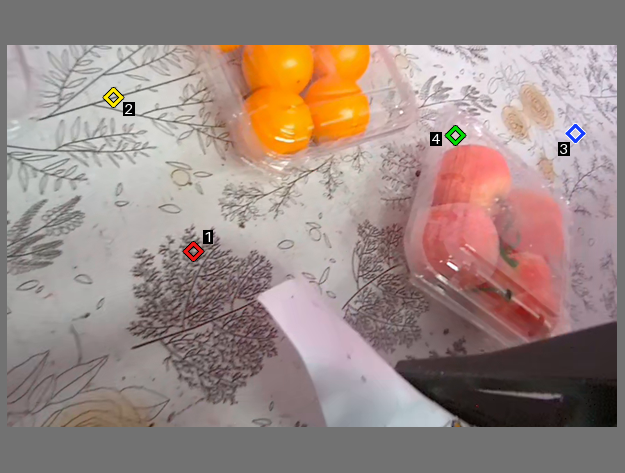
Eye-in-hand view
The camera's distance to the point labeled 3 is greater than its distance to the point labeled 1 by 7.2 inches.
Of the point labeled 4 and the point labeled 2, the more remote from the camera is the point labeled 4.
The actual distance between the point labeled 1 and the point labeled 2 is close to 2.6 inches.
